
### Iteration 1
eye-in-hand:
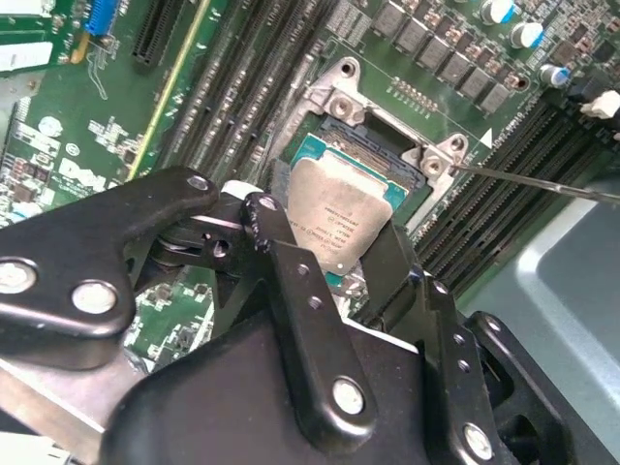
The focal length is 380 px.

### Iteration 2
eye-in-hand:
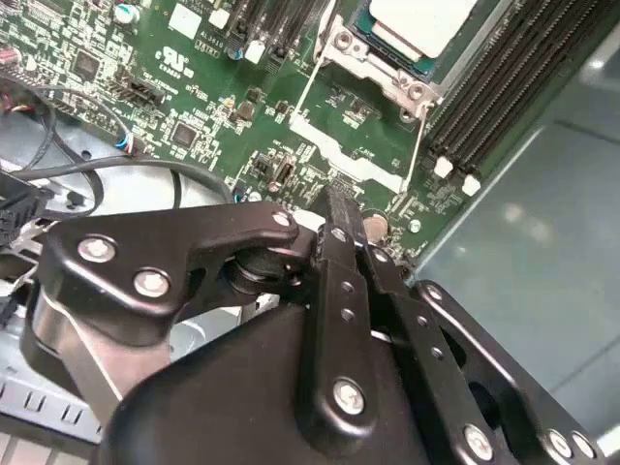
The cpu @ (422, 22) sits 0.195 m from the camera.
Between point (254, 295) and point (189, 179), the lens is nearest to point (254, 295).
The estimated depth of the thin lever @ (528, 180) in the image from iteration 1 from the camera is 0.126 m.
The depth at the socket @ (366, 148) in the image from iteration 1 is 0.162 m.

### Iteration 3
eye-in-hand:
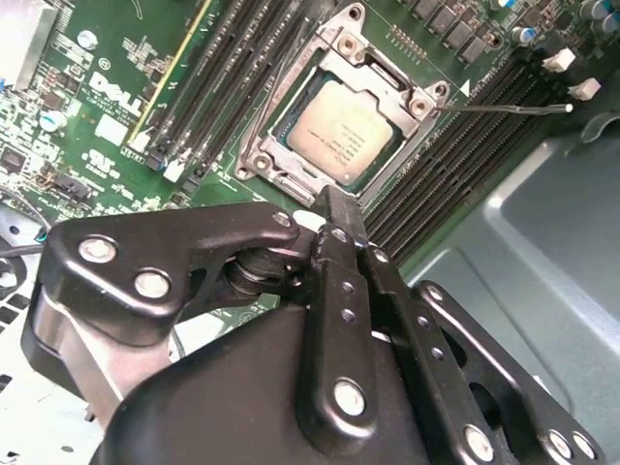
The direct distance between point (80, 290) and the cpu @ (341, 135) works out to 0.154 m.

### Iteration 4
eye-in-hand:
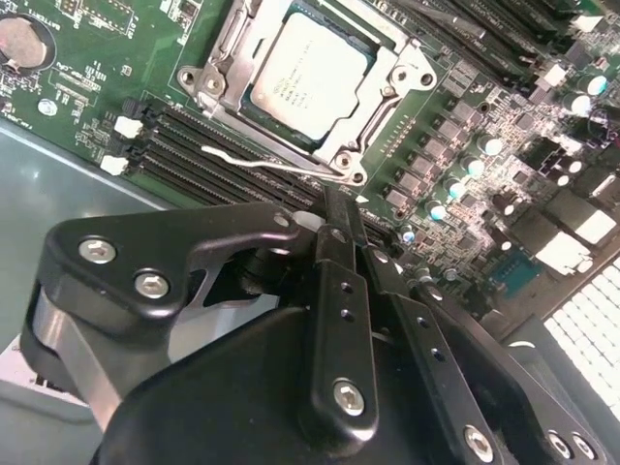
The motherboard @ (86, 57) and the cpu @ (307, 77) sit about 0.102 m from each other.
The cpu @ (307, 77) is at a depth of 0.170 m.
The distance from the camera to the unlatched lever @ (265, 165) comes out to 0.196 m.
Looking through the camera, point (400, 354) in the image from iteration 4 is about 0.086 m away.
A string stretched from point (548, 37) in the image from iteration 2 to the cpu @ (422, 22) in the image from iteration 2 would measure 0.073 m.
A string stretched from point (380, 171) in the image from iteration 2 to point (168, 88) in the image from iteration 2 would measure 0.133 m.
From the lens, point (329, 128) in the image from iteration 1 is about 0.158 m away.
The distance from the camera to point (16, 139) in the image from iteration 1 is 0.163 m.
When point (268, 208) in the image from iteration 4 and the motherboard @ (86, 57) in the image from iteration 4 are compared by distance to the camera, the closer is point (268, 208) in the image from iteration 4.
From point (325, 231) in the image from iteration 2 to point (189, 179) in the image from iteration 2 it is 0.157 m.
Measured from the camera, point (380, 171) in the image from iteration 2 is 0.239 m away.
